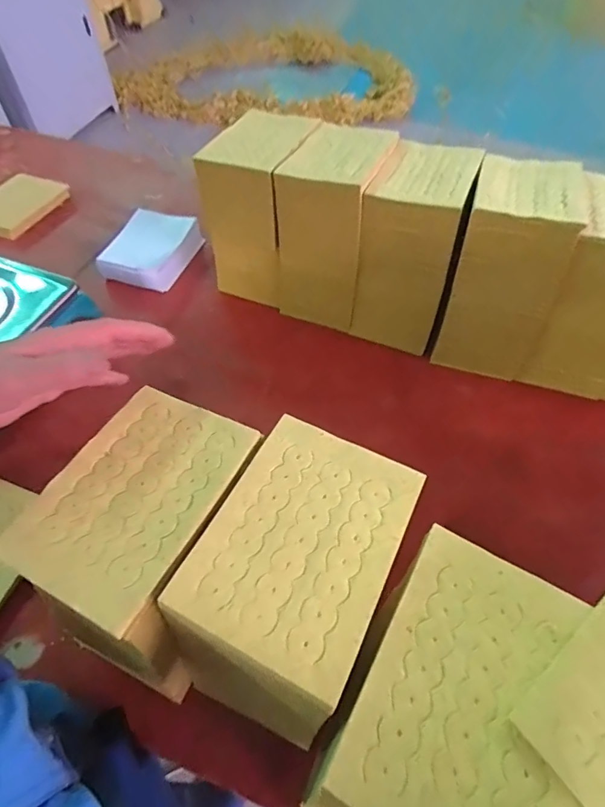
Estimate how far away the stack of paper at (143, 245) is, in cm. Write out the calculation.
Edges: (98, 270), (197, 219)
Physical size ≈ 19.6 cm
Size in pixels = √((197 − 98)² + (270 − 219)²) = 111 px
Focal length ≈ 460 px
Distance from the camera = focal length × physical size / size in pixels = 460 × 19.6 / 111 = 81.2 cm
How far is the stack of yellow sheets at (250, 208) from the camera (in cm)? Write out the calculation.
Edges: (263, 112), (222, 292)
Physical size ≈ 29.1 cm
Size in pixels = √((263 − 222)² + (292 − 112)²) = 185 px
Distance from the camera = focal length × physical size / size in pixels = 460 × 29.1 / 185 = 72.4 cm
